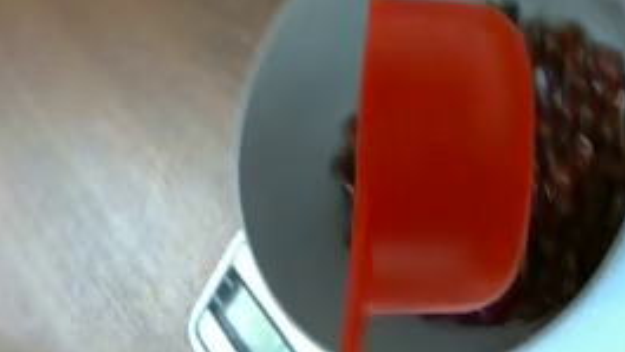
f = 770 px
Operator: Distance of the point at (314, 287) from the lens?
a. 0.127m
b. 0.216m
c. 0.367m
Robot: b
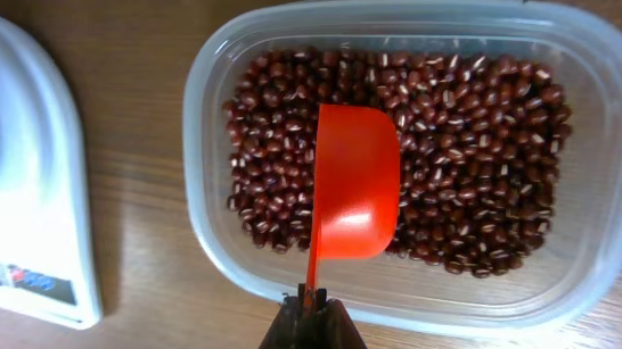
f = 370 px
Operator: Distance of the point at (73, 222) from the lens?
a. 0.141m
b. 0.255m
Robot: b
